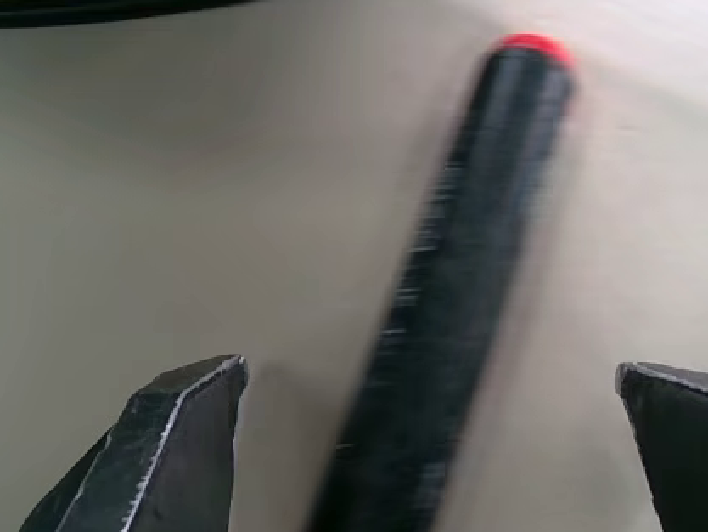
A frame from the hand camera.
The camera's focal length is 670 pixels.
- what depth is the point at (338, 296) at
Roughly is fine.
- The camera is 4 inches from the point at (338, 296).
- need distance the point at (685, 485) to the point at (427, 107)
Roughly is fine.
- It comes to 3 inches.
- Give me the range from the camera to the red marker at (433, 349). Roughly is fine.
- 4 inches from the camera.
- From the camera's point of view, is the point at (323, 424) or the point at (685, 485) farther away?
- The point at (323, 424) lies farther out.
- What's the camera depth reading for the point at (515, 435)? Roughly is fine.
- Its depth is about 4 inches.
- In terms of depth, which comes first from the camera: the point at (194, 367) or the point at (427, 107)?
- That would be the point at (194, 367).
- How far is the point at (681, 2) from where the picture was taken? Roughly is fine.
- Around 5 inches.
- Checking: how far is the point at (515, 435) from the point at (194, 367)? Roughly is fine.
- About 2 inches.
